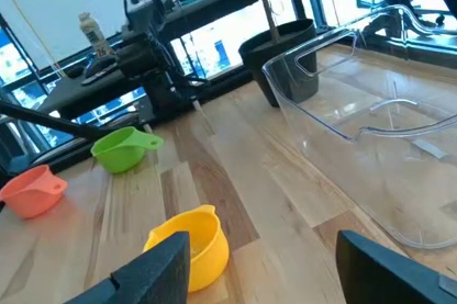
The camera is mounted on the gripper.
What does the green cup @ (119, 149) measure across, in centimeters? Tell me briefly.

About 8.7 cm.

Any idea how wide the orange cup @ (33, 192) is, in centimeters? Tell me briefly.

Looks like 8.1 cm.

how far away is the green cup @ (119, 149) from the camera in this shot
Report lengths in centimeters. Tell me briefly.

Depth: 55.0 cm.

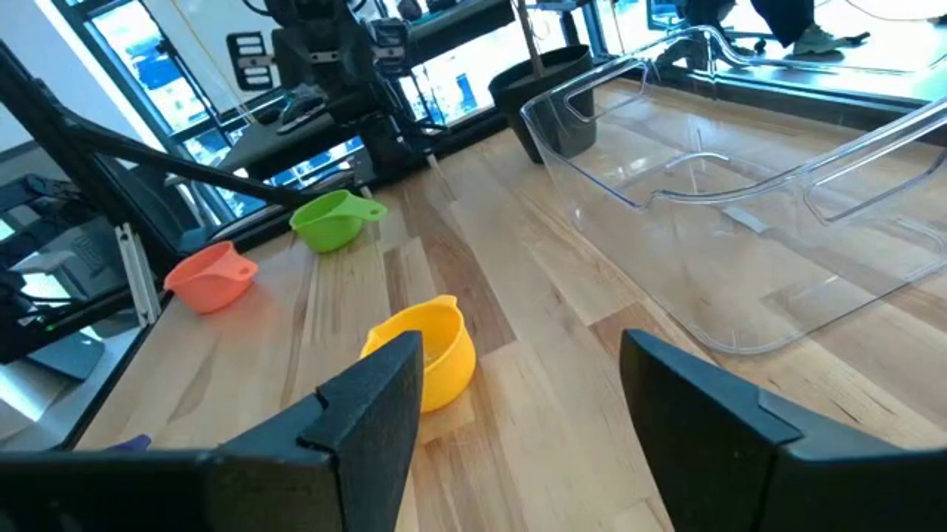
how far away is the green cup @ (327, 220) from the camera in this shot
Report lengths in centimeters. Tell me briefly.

Depth: 55.0 cm.

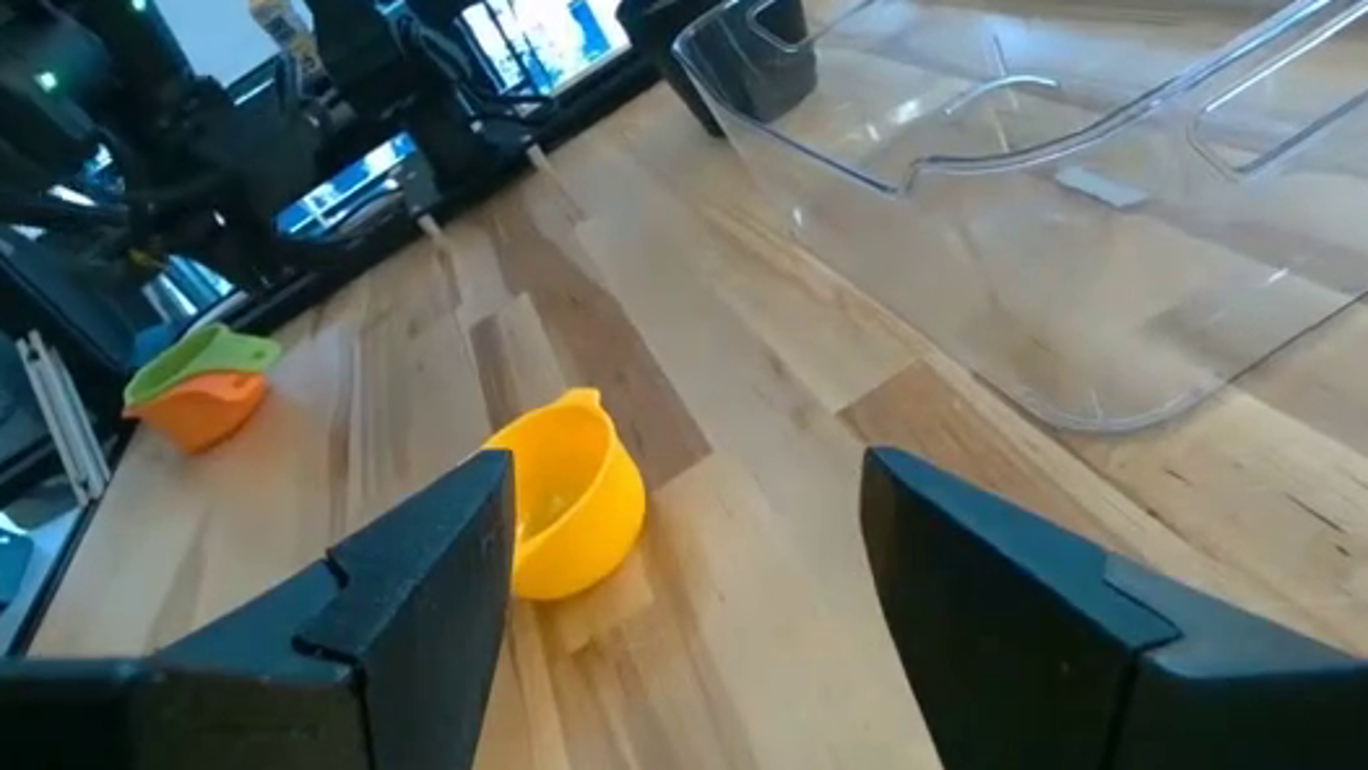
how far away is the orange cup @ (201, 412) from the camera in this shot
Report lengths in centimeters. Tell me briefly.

Depth: 57.8 cm.

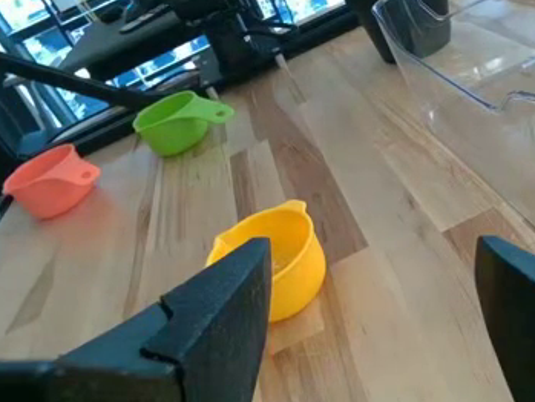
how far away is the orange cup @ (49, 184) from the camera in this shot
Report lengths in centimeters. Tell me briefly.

Depth: 55.0 cm.

